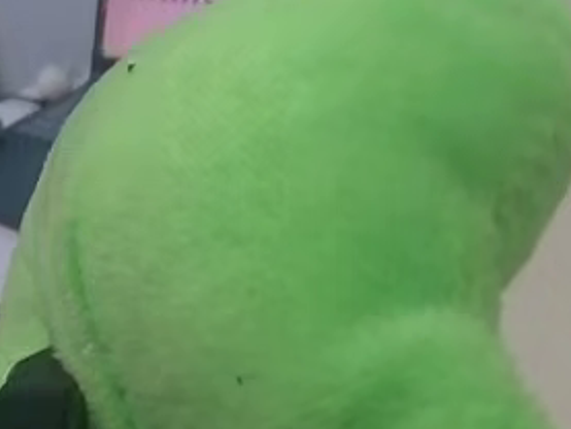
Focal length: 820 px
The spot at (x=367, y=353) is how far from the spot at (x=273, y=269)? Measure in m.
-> 0.011 meters
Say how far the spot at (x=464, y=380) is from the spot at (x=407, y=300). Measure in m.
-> 0.009 meters
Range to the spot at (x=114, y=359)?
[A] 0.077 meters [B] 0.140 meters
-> A
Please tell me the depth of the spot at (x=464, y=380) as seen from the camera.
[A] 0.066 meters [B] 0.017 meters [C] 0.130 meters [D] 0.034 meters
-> A
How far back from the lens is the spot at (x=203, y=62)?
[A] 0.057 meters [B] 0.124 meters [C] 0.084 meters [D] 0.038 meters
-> C
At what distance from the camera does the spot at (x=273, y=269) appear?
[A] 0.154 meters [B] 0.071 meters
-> B
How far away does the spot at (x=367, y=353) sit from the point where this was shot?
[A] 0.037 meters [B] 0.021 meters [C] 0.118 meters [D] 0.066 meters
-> D
